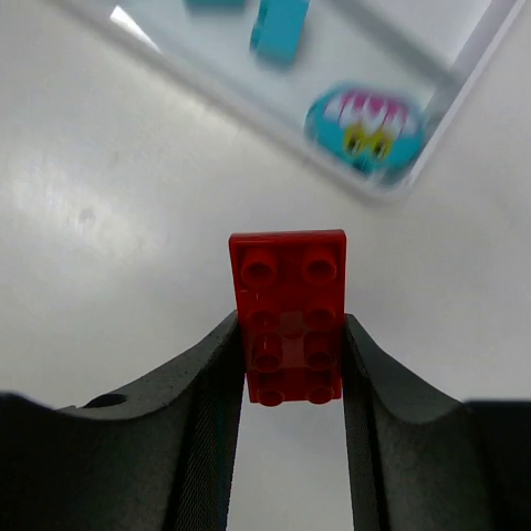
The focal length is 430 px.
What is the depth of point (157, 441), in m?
0.061
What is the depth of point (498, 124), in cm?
28.7
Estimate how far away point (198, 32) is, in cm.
24.5
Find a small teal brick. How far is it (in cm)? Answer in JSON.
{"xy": [277, 30], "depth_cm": 22.3}
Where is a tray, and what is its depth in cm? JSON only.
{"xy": [368, 43], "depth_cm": 26.1}
